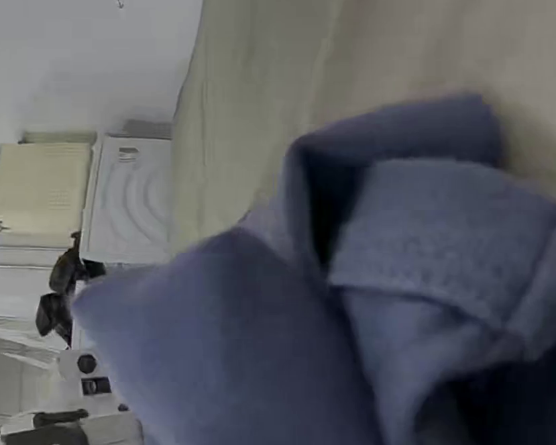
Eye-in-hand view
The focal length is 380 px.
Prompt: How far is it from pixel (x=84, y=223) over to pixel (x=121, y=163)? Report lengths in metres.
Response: Roughly 0.29 m.

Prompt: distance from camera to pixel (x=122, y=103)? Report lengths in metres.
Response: Roughly 1.46 m.

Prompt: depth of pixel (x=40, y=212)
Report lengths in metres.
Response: Roughly 1.39 m.

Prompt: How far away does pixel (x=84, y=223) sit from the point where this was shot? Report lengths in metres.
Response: Roughly 1.28 m.

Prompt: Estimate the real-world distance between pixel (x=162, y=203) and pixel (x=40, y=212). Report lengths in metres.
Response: Roughly 0.54 m.

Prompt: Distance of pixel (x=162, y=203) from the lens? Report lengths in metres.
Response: Roughly 1.41 m.

